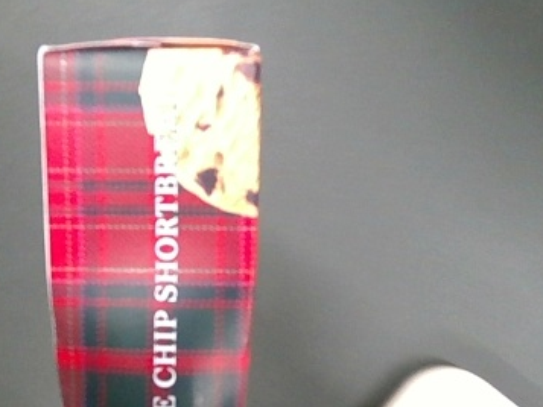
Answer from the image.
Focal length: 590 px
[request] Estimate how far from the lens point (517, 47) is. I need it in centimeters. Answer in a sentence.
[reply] The distance from the camera to point (517, 47) is 36.0 centimeters.
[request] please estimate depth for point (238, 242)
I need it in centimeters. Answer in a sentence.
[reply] Point (238, 242) sits 9.9 centimeters from the camera.
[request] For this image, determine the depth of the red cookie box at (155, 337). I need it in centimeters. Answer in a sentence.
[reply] Relative to the camera, the red cookie box at (155, 337) sits at a depth of 9.7 centimeters.
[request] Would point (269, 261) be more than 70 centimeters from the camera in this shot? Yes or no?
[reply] no
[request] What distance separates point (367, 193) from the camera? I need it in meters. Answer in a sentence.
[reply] The z-distance from the camera to point (367, 193) is 0.360 meters.
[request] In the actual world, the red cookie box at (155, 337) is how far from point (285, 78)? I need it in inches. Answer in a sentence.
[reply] The distance of the red cookie box at (155, 337) from point (285, 78) is about 10.7 inches.
